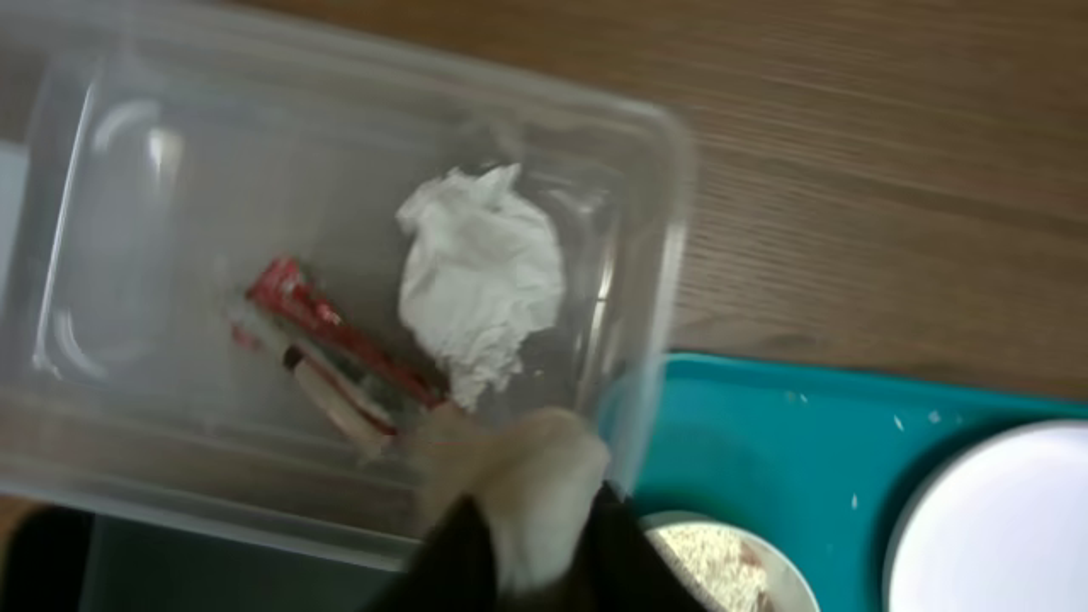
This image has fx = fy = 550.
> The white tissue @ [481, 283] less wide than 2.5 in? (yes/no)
no
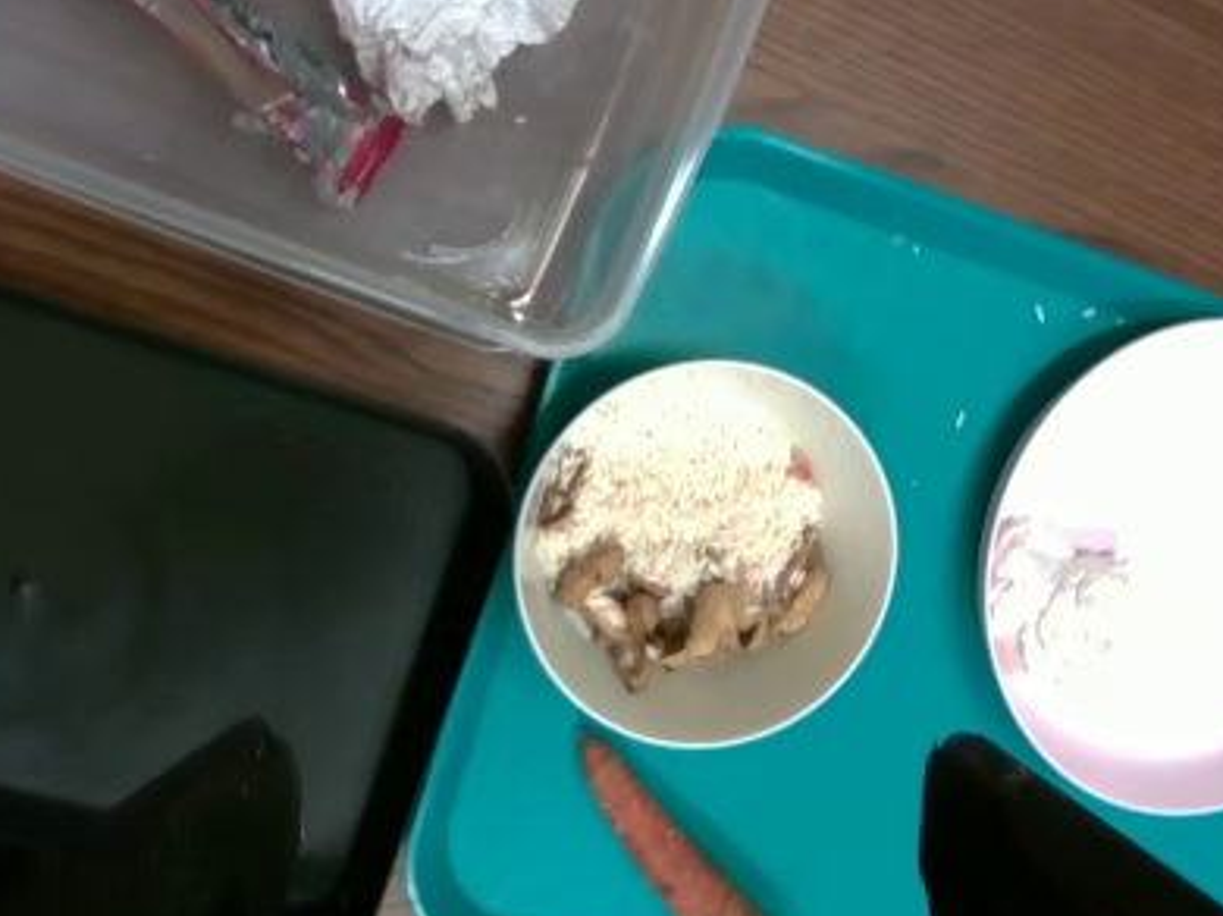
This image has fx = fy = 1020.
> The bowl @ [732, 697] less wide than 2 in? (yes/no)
no
